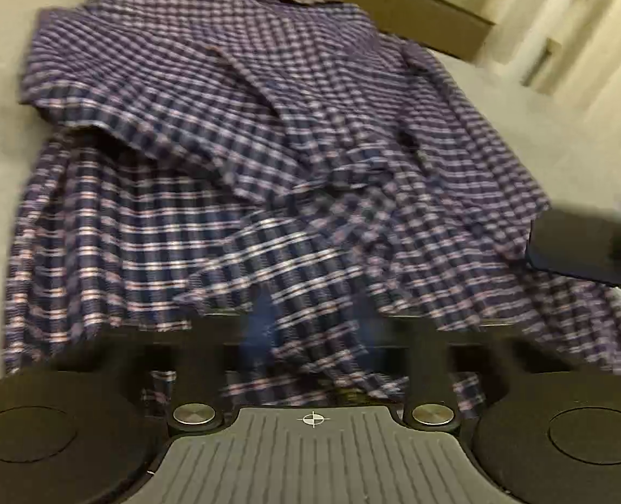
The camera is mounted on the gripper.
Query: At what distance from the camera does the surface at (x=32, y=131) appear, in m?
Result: 0.194 metres.
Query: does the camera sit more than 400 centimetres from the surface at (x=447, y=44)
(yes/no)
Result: No.
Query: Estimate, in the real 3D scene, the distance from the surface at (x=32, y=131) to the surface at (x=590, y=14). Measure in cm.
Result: 231.2 centimetres.
